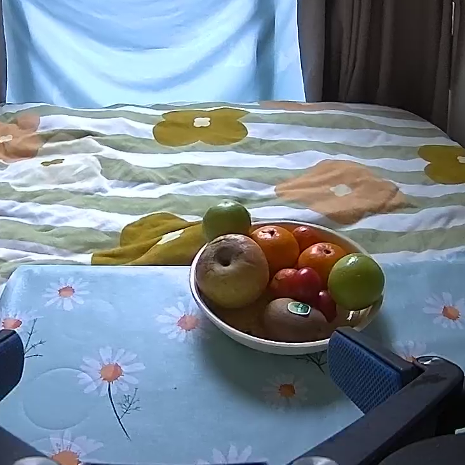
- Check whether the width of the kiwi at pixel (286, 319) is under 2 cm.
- no
